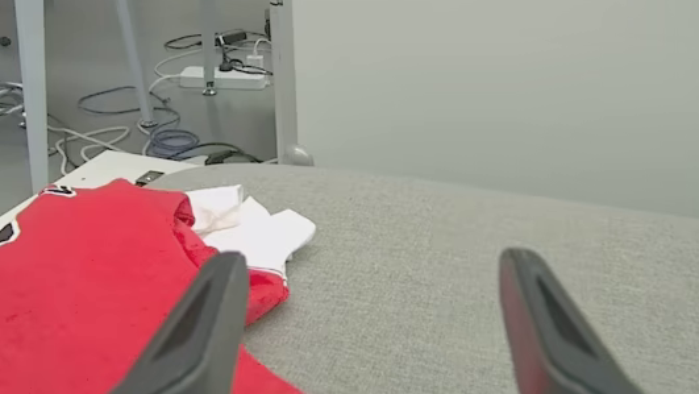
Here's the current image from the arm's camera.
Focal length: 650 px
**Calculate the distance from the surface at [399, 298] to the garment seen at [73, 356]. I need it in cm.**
Close to 17.5 centimetres.

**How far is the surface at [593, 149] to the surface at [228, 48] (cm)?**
It's about 161.8 centimetres.

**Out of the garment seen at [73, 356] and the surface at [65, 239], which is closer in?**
the garment seen at [73, 356]

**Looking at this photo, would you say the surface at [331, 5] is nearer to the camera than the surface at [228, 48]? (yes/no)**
yes

